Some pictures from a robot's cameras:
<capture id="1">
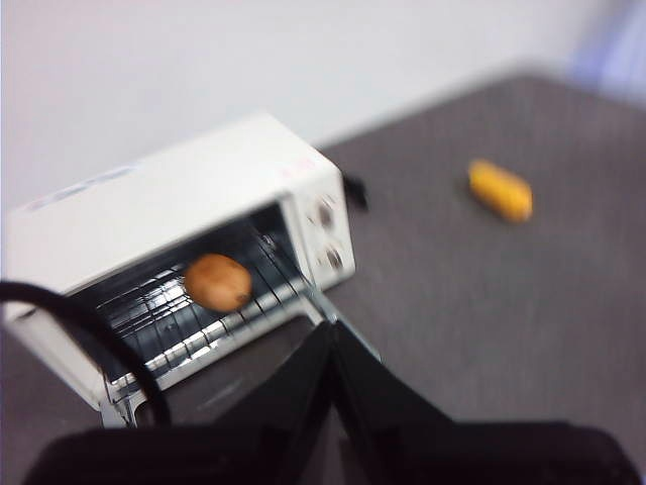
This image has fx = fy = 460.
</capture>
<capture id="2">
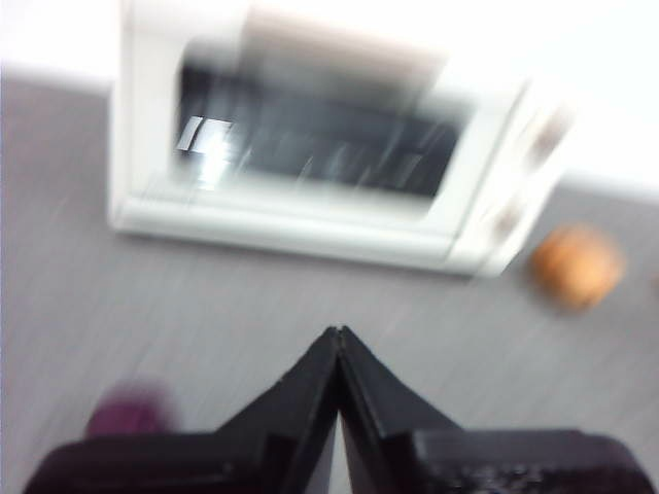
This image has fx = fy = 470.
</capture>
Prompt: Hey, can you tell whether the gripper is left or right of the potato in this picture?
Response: Left.

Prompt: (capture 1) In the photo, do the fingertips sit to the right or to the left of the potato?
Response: Right.

